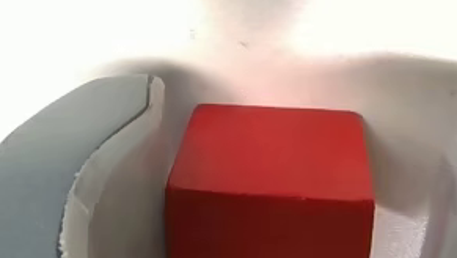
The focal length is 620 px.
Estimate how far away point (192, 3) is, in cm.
14.5
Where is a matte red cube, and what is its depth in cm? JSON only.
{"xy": [267, 219], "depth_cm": 11.6}
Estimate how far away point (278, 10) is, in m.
0.141
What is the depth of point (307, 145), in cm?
13.2
